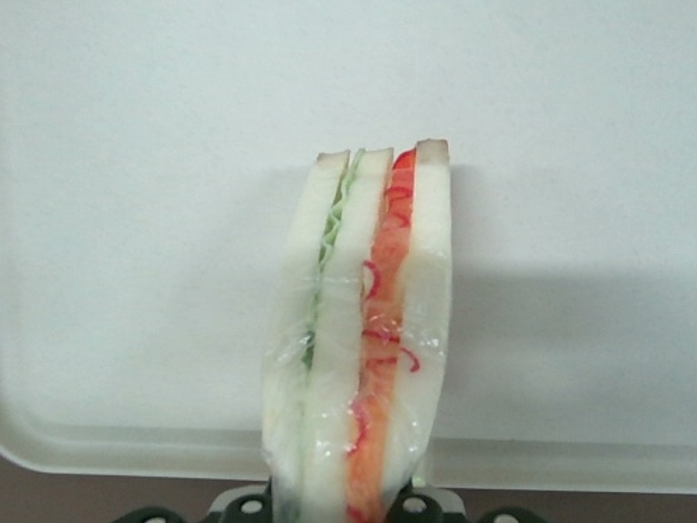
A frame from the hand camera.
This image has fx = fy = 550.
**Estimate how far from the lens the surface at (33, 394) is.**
25.7 cm or so.

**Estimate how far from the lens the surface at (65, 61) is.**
23.2 cm or so.

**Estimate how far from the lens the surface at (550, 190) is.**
22.3 cm or so.

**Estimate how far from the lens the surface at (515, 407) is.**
23.8 cm or so.

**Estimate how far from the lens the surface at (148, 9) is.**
22.6 cm or so.

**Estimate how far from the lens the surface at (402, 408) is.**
12.2 cm or so.

